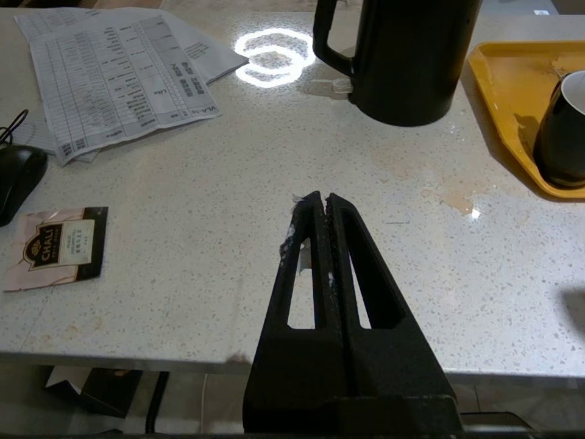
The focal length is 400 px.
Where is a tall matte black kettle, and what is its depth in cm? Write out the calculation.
Position in the image: (401, 69)
Edges: (326, 63), (462, 63)
Size in pixels = 462 - 326 = 136 px
Actual size ~ 15.9 cm
Depth = focal length * actual size / size in pixels = 400 * 15.9 / 136 = 46.8 cm
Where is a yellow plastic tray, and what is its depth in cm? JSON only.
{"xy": [515, 67], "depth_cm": 57.4}
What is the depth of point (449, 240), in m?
0.404
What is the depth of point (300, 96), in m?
0.543
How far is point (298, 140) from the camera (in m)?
0.492
